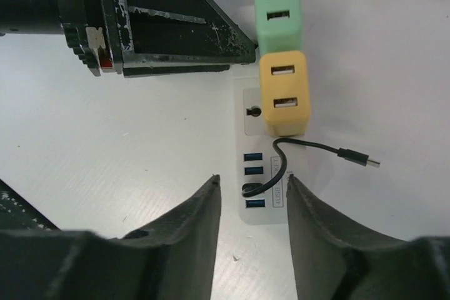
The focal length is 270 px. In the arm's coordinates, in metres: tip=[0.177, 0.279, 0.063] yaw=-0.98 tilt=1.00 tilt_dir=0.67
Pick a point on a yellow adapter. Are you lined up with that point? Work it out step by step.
Yellow adapter: at (285, 94)
Where the gripper would land if it went straight down: (259, 180)
Error right in the picture ≈ 0.017 m
Error up in the picture ≈ 0.045 m
Picture right, in the arm's axes = (cos(yaw), sin(yaw)) = (cos(-0.98), sin(-0.98)) = (0.557, -0.830)
Picture up, in the arm's axes = (-sin(yaw), cos(yaw)) = (0.830, 0.557)
Move = error right × picture right + error up × picture up = 0.017 × (0.557, -0.830) + 0.045 × (0.830, 0.557) = (0.047, 0.011) m
New position = tip + move = (0.177, 0.279) + (0.047, 0.011) = (0.224, 0.290) m
Length of the move = √(0.047² + 0.011²) = 0.048 m
Lined up (within 0.02 m)? 0.048 ≥ 0.02, so no
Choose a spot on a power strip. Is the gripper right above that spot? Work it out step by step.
Power strip: at (263, 207)
Where the gripper would land if it went straight down: (259, 180)
Error right in the picture ≈ 0.004 m
Error up in the picture ≈ -0.018 m
Picture right, in the arm's axes = (cos(yaw), sin(yaw)) = (cos(-0.98), sin(-0.98)) = (0.557, -0.830)
Picture up, in the arm's axes = (-sin(yaw), cos(yaw)) = (0.830, 0.557)
Move = error right × picture right + error up × picture up = 0.004 × (0.557, -0.830) + (-0.018) × (0.830, 0.557) = (-0.013, -0.013) m
New position = tip + move = (0.177, 0.279) + (-0.013, -0.013) = (0.164, 0.266) m
Length of the move = √((-0.013)² + (-0.013)²) = 0.018 m
Lined up (within 0.02 m)? 0.018 < 0.02, so yes
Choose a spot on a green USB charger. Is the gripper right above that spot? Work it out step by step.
Green USB charger: at (277, 12)
Where the gripper would land if it went straight down: (259, 180)
Error right in the picture ≈ 0.014 m
Error up in the picture ≈ 0.092 m
Picture right, in the arm's axes = (cos(yaw), sin(yaw)) = (cos(-0.98), sin(-0.98)) = (0.557, -0.830)
Picture up, in the arm's axes = (-sin(yaw), cos(yaw)) = (0.830, 0.557)
Move = error right × picture right + error up × picture up = 0.014 × (0.557, -0.830) + 0.092 × (0.830, 0.557) = (0.084, 0.040) m
New position = tip + move = (0.177, 0.279) + (0.084, 0.040) = (0.261, 0.319) m
Length of the move = √(0.084² + 0.040²) = 0.093 m
Lined up (within 0.02 m)? 0.093 ≥ 0.02, so no
